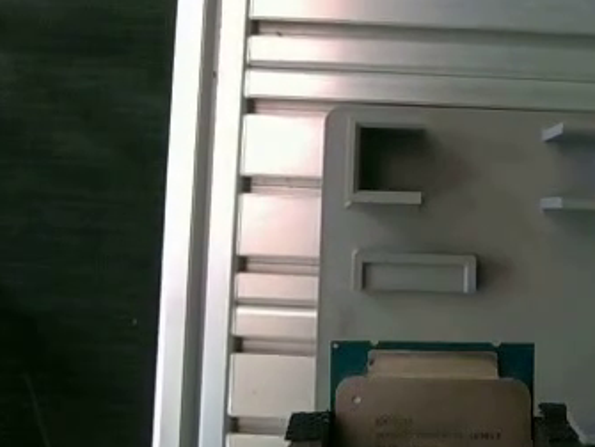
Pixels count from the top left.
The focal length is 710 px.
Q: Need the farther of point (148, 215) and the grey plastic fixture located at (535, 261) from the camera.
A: Point (148, 215) is more distant.
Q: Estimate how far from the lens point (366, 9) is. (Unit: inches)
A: Estimated at 13.8 in.
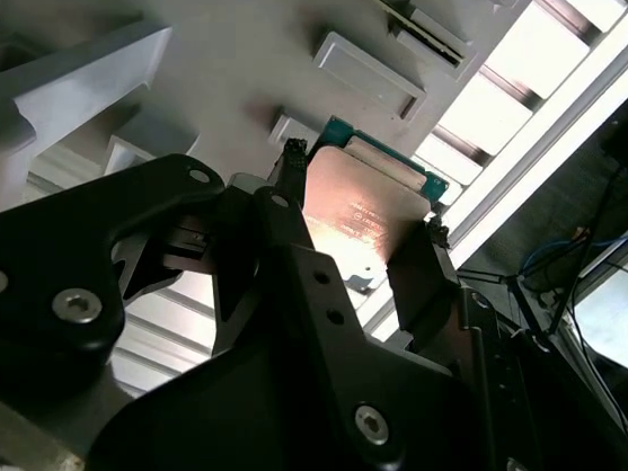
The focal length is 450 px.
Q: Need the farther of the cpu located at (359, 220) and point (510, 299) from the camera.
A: Point (510, 299) is more distant.
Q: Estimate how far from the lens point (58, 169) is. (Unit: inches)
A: Estimated at 10.8 in.
